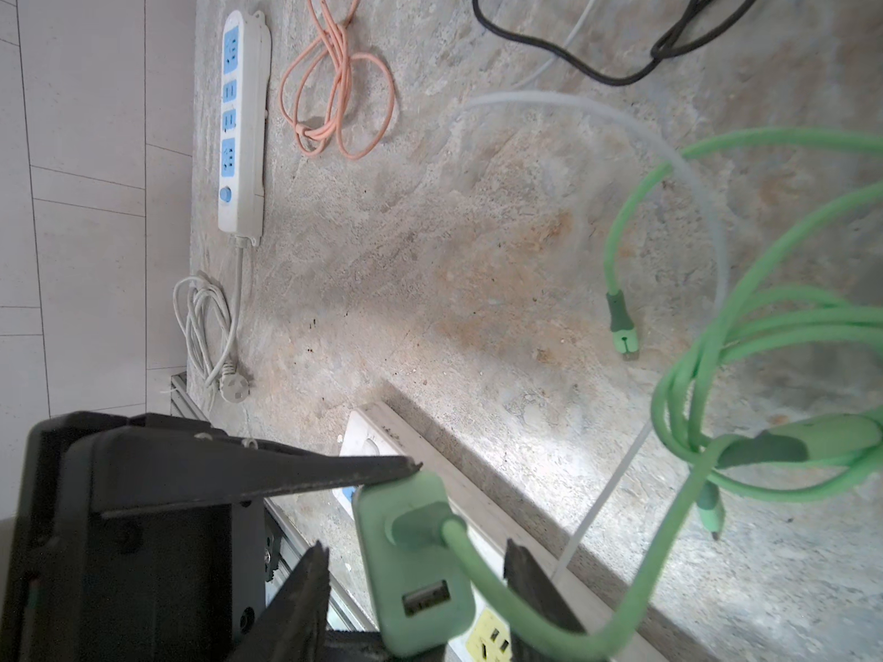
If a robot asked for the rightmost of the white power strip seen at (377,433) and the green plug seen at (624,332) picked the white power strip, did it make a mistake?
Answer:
yes
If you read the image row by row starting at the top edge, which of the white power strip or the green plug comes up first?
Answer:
the green plug
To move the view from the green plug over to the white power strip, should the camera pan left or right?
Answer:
left
